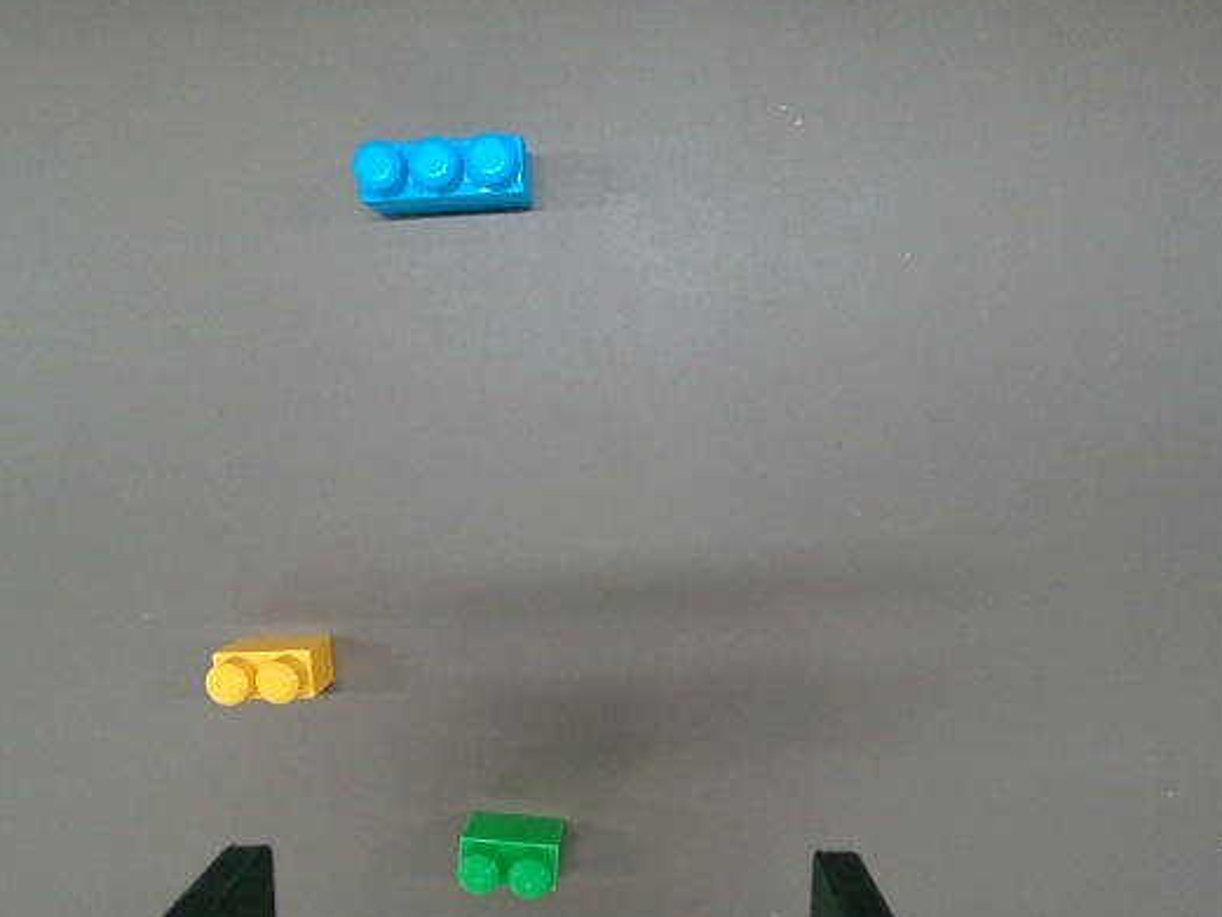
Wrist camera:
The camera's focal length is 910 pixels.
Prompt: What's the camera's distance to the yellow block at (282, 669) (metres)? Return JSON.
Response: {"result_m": 0.547}

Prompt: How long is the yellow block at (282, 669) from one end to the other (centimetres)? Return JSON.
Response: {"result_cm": 7.3}

